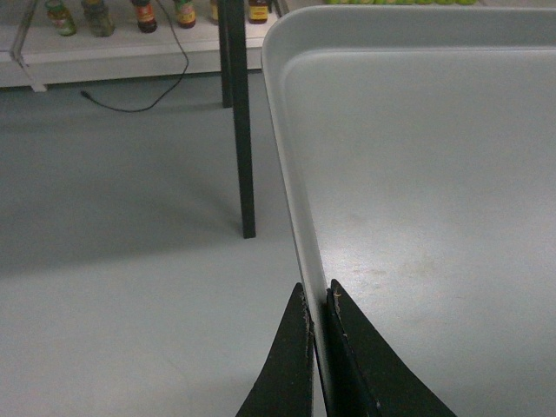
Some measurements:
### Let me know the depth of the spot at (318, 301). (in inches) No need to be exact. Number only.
3

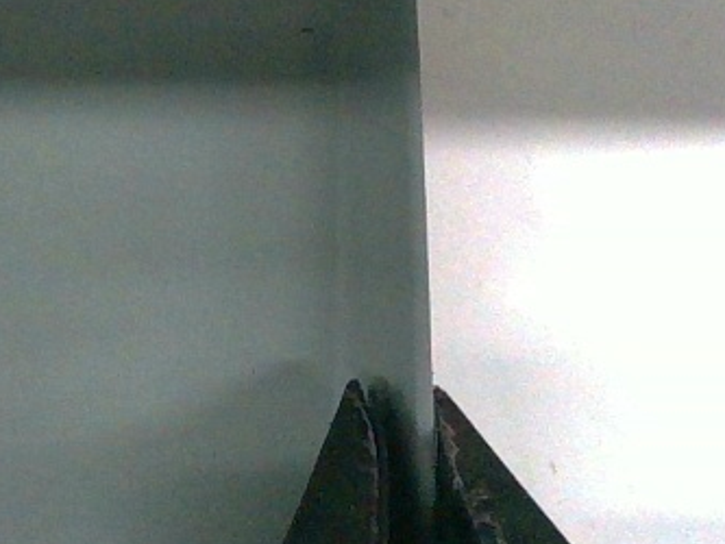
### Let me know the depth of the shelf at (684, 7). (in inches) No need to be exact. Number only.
9

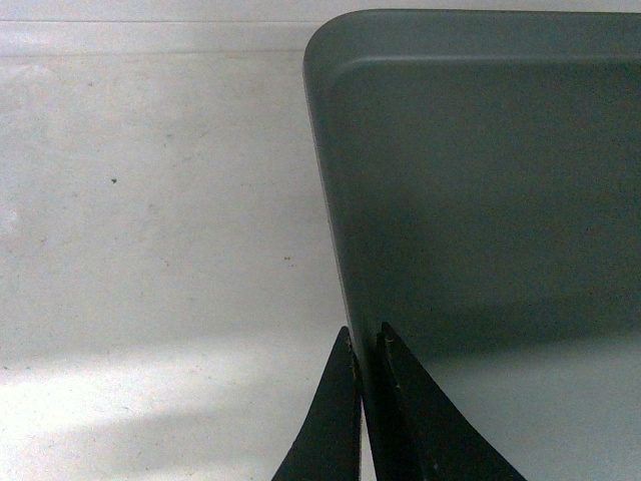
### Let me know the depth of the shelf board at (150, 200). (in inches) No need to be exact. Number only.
8

